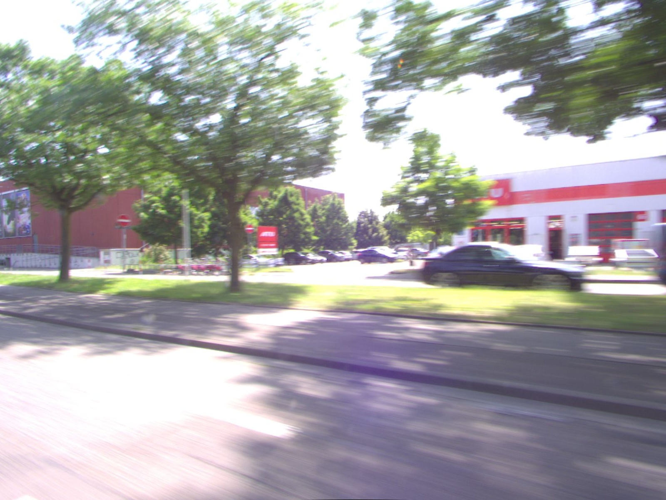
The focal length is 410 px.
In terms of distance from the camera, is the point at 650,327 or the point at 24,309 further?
the point at 24,309

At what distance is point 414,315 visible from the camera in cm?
837

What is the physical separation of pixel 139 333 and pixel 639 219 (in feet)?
104

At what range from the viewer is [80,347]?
7401 mm

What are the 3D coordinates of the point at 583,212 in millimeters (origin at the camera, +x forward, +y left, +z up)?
(29299, -18498, 2664)

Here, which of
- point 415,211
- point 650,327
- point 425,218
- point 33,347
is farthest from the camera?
point 425,218

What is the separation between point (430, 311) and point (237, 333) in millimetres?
3840

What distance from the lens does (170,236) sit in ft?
115

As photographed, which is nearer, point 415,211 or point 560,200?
point 415,211

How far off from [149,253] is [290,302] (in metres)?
39.9

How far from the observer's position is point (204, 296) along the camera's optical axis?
12.5m

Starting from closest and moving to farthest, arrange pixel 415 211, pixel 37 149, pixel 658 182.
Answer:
1. pixel 37 149
2. pixel 415 211
3. pixel 658 182

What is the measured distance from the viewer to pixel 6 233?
207 ft

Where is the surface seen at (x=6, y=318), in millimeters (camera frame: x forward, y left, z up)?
(11216, 8588, -1754)

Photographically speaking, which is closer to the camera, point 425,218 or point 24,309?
point 24,309

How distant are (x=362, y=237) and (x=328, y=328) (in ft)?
202

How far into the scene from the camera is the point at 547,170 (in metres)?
30.6

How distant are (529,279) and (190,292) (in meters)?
10.5

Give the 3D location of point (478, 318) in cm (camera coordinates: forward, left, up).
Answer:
(760, -276, -126)

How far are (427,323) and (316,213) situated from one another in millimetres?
52621

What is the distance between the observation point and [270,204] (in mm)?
50065

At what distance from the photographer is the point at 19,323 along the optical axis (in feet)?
33.7

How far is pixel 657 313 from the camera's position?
7100 mm
